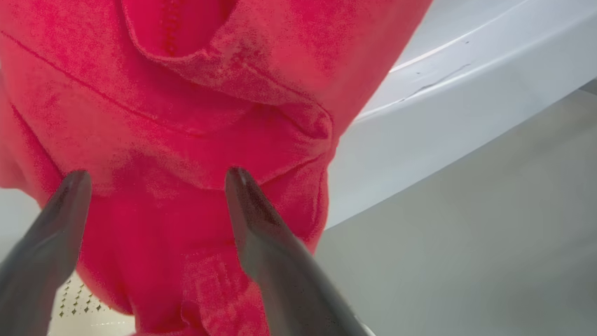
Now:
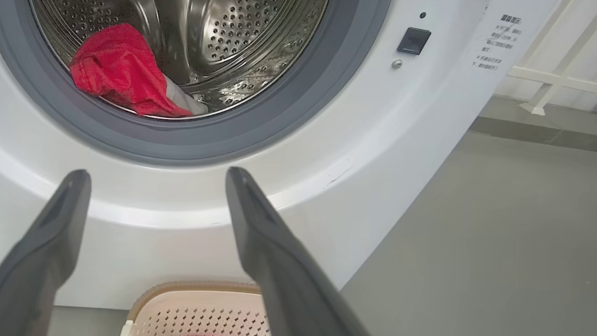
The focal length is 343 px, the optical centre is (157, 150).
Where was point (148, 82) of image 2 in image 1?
out of view
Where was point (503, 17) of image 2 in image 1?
out of view
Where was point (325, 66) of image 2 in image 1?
out of view
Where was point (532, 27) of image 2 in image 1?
out of view
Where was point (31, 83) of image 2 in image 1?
out of view
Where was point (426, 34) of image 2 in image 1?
out of view
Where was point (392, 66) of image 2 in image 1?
out of view
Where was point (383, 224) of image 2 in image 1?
[403, 174]
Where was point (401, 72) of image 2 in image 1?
out of view
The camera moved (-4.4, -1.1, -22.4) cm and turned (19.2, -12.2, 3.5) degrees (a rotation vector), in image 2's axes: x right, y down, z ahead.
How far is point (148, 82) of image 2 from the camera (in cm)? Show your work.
Same point in image 1: out of view, so can't triangulate
Estimated depth ≈ 41.0 cm
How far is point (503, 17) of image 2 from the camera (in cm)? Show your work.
Same point in image 1: out of view, so can't triangulate
Estimated depth ≈ 26.5 cm
